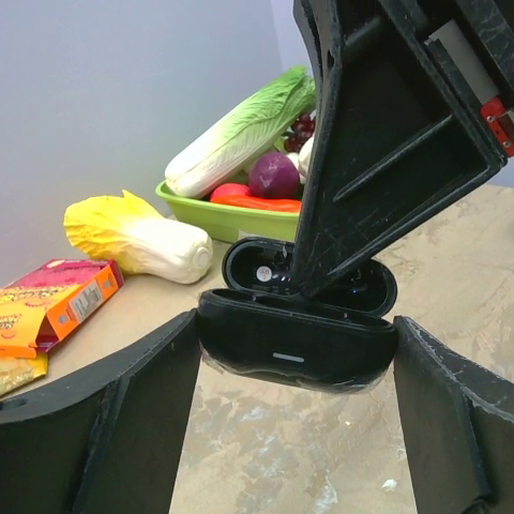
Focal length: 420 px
(1) left or right to line up w/ the small orange box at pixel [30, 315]?
Solution: left
(2) The small orange box: how far in front of the fingers, along the direction the hand points, in cm?
Solution: 18.3
